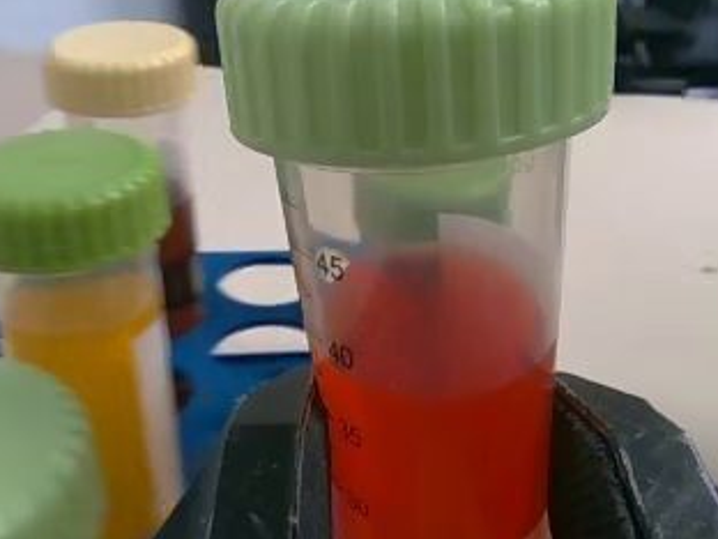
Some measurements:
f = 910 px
the surface at (233,457) depth (from camera) ... 0.076 metres.
the surface at (113,337) depth (from camera) ... 0.159 metres.
the surface at (362,514) depth (from camera) ... 0.090 metres.
the surface at (249,406) depth (from camera) ... 0.085 metres.
